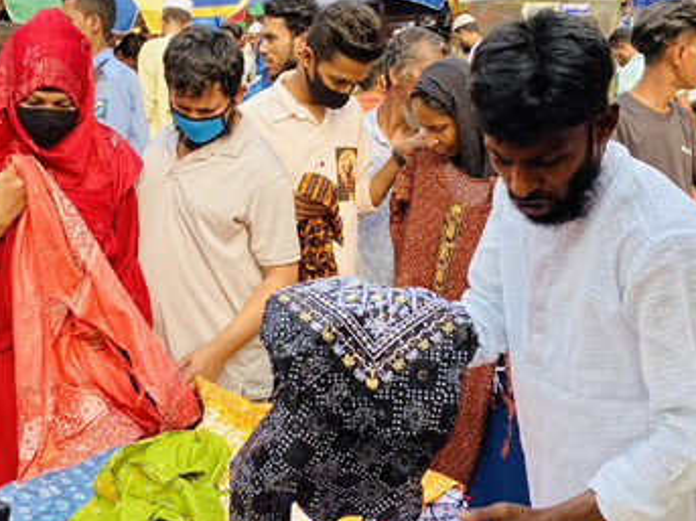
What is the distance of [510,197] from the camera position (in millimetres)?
1890

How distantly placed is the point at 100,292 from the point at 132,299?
0.16 m

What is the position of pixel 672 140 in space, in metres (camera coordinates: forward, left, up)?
(4.23, -1.28, 0.47)

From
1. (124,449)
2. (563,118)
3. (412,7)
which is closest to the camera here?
(563,118)

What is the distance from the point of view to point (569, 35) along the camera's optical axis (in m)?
1.74

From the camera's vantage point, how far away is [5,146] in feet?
9.62

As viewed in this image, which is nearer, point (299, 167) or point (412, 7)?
point (299, 167)

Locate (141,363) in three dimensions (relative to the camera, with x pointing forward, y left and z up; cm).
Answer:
(282, 57, -28)

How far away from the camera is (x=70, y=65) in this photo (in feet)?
9.54

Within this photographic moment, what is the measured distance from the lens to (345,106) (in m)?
3.75

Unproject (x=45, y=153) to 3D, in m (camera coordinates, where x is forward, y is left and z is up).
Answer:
(2.90, 0.85, 0.30)

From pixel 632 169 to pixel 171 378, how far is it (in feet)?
4.84

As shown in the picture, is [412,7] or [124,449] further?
[412,7]

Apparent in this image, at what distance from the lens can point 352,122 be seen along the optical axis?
3.75 metres

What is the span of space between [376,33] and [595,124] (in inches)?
70.7

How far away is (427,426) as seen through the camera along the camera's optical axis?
1.80m

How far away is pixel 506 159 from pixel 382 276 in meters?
2.15

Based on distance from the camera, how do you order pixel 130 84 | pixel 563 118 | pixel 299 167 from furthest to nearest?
1. pixel 130 84
2. pixel 299 167
3. pixel 563 118

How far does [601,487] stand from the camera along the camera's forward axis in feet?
5.61

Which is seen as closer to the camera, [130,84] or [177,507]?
[177,507]

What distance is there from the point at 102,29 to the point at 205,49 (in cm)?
232

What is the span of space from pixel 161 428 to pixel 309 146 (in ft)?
4.02

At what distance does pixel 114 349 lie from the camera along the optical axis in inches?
112
